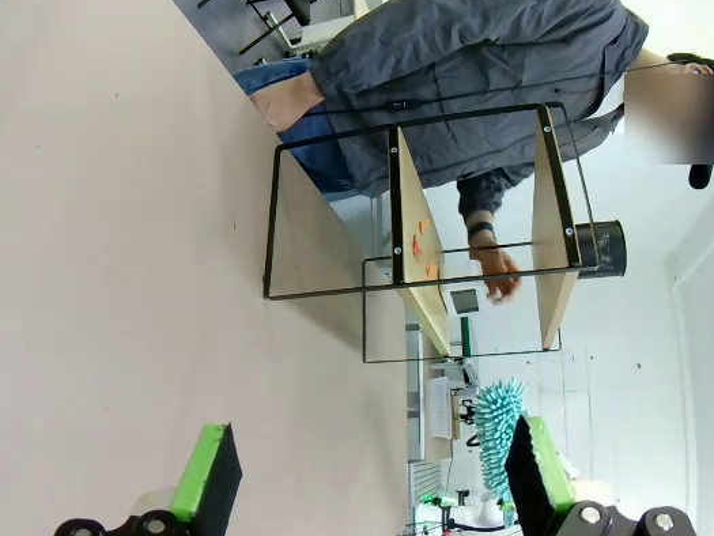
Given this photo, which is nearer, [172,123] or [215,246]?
[172,123]

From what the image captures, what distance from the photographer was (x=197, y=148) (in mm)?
442

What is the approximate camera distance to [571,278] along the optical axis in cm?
52.4

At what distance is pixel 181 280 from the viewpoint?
0.40 metres

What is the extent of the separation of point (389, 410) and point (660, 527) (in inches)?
39.26

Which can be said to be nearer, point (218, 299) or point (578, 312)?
point (218, 299)

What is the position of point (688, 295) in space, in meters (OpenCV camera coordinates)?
(2.428, 0.168, 3.024)

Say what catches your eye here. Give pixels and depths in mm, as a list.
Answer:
- shelf (554, 219): 508 mm

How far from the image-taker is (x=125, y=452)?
0.30m

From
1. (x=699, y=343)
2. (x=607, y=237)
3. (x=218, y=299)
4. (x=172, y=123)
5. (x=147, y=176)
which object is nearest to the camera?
(x=147, y=176)

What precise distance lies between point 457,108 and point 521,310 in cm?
309.1

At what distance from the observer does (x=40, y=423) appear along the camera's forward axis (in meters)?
0.24

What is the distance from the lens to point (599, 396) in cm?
329.7

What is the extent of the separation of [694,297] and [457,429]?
210.0cm

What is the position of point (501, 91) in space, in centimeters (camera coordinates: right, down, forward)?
(22.8, -27.7, 71.9)

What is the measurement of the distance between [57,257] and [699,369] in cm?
375.4

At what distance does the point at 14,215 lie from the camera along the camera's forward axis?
0.780ft

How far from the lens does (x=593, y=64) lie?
2.240 ft
